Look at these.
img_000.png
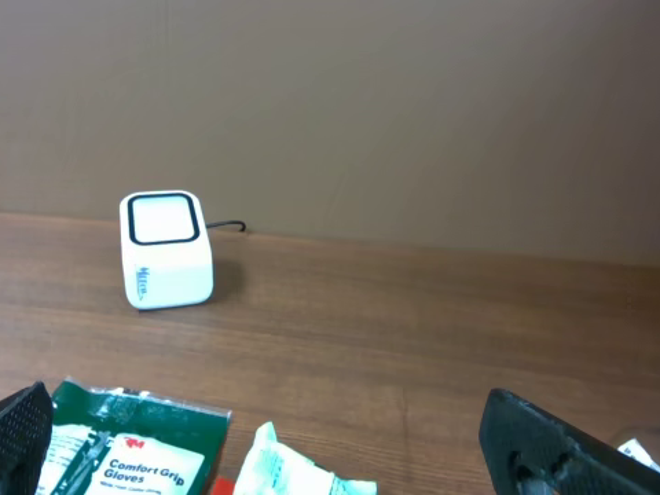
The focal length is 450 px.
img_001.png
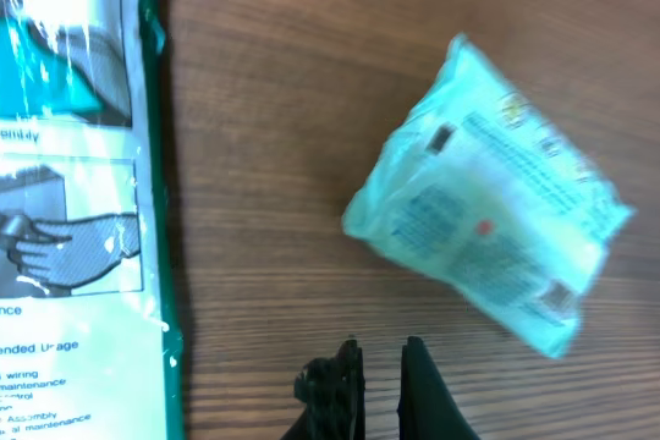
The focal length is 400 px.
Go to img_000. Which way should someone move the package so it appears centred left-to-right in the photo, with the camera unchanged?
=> Right
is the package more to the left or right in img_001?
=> Right
